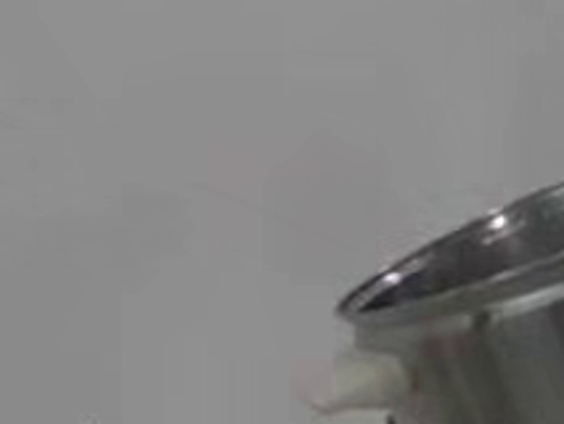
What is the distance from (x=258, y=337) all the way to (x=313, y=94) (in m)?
0.216

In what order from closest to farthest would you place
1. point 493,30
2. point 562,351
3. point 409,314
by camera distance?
point 562,351, point 409,314, point 493,30

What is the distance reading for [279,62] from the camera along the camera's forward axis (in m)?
0.764

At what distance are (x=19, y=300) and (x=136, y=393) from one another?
122 millimetres

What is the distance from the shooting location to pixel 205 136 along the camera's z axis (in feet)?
2.430

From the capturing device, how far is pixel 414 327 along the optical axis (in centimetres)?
40.0

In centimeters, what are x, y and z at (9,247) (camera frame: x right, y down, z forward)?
(-22.2, 2.9, 69.1)

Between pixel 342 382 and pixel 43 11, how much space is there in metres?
0.433

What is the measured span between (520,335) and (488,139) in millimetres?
470

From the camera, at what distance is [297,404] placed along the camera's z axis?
0.742m

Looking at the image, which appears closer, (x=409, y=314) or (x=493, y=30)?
(x=409, y=314)

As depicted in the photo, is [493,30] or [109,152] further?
[493,30]

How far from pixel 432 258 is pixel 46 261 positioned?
0.314m

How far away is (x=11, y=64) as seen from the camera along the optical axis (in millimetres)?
701

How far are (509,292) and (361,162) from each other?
0.421 m

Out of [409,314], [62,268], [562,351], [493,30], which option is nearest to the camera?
[562,351]

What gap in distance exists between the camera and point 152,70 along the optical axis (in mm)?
732

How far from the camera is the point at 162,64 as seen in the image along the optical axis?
2.413 ft

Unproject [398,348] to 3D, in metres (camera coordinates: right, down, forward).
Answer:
(0.054, 0.065, 0.417)

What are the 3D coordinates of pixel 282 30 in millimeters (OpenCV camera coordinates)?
(-2, -157, 767)

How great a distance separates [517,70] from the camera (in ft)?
2.701

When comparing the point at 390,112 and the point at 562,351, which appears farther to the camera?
the point at 390,112

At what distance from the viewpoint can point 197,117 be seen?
2.427 feet
